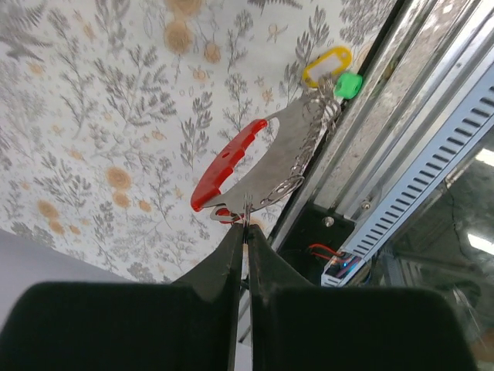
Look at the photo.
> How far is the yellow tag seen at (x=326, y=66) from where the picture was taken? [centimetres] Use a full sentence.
Looking through the camera, the yellow tag seen at (x=326, y=66) is about 28.6 cm away.
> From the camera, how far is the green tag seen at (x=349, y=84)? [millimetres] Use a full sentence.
The distance between the lens and the green tag seen at (x=349, y=84) is 279 mm.
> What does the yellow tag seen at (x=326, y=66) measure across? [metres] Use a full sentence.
Edge to edge, the yellow tag seen at (x=326, y=66) spans 0.025 m.
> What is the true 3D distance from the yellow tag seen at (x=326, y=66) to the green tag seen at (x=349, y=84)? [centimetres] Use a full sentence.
A string stretched from the yellow tag seen at (x=326, y=66) to the green tag seen at (x=349, y=84) would measure 2.9 cm.
